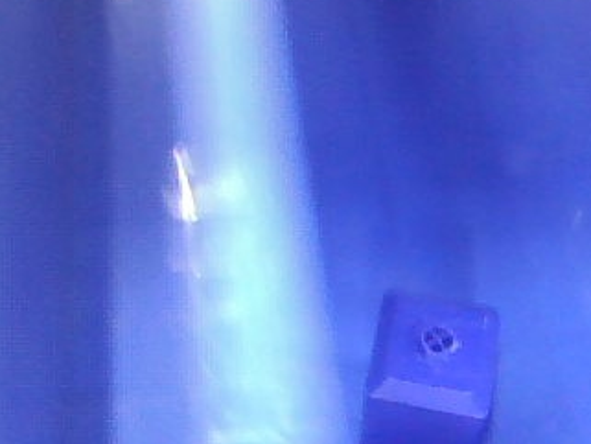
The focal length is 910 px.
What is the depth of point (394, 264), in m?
0.44
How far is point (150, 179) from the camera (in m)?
0.47
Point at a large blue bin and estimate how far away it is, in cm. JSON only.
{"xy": [116, 170], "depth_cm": 46.6}
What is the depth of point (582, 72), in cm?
50.4
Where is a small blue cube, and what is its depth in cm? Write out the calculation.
Pixel: (435, 350)
Edges: (368, 374), (494, 391)
Span in the image = √((494 - 368)² + (391 - 374)²) = 127 px
Actual span ≈ 4.6 cm
Distance = focal length × actual span / span in the image = 910 × 4.6 / 127 = 33.0 cm
